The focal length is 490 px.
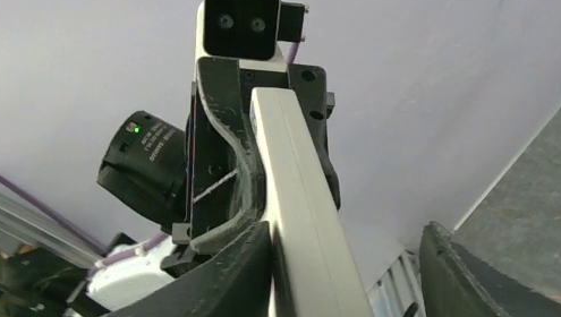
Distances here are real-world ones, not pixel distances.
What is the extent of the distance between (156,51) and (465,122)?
474 millimetres

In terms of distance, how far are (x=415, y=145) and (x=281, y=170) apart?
636 mm

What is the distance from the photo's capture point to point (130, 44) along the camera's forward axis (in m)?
0.734

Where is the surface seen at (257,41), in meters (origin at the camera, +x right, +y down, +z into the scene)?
(-0.012, -0.068, 0.292)

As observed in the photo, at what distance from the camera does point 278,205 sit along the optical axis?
5.80 inches

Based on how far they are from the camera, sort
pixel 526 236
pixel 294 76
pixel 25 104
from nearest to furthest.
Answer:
pixel 294 76
pixel 526 236
pixel 25 104

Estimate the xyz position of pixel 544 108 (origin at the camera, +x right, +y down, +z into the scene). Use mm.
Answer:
(393, -76, 683)

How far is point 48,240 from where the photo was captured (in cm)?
81.3

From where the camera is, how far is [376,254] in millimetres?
826

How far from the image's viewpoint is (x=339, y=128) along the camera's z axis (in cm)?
76.0

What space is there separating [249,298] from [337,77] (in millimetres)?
662

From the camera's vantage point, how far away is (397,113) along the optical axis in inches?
29.37

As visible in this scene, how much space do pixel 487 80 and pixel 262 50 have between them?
54.2cm

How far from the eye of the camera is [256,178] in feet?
0.553

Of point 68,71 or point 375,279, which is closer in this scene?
point 68,71

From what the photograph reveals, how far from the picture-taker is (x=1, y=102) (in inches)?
30.36

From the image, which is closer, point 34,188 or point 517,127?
point 517,127

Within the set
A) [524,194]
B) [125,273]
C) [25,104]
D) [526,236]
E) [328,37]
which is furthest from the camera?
[25,104]

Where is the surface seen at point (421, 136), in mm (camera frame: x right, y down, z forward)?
(224, -35, 755)

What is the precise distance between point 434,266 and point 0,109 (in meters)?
0.804

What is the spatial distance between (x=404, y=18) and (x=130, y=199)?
51.1 cm

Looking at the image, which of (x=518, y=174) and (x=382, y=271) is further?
(x=382, y=271)

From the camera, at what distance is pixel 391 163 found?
772 millimetres
